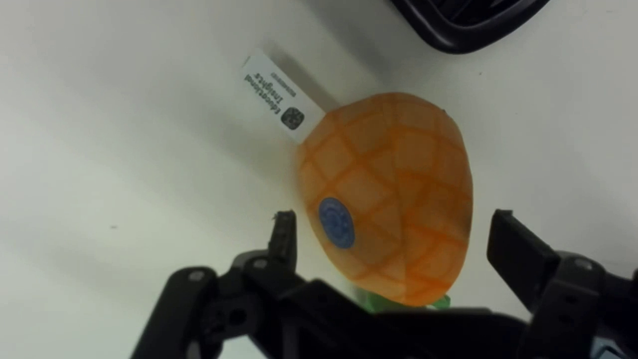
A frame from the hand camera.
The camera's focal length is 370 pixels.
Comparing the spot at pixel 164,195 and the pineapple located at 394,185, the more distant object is the spot at pixel 164,195.
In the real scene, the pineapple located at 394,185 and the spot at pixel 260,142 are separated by 89 millimetres, point to point.
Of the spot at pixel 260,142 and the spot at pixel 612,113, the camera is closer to the spot at pixel 260,142.
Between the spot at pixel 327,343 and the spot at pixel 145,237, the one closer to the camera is the spot at pixel 327,343.
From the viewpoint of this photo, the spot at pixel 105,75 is 173 millimetres away.
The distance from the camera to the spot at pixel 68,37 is 166 millimetres.
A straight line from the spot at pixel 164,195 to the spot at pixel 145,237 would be 25 millimetres long.
